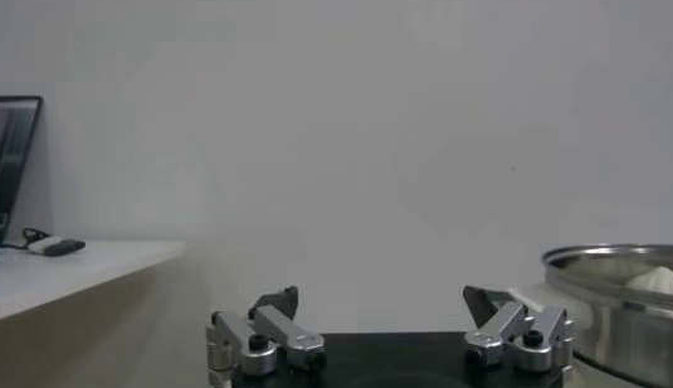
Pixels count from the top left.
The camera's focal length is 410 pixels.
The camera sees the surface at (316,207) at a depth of 26 inches.
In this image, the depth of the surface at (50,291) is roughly 16 inches.
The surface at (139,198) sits 27 inches from the camera.
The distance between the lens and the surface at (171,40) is 26 inches.
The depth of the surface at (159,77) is 27 inches.
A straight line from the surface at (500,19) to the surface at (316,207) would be 16 inches long.
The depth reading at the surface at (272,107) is 26 inches.
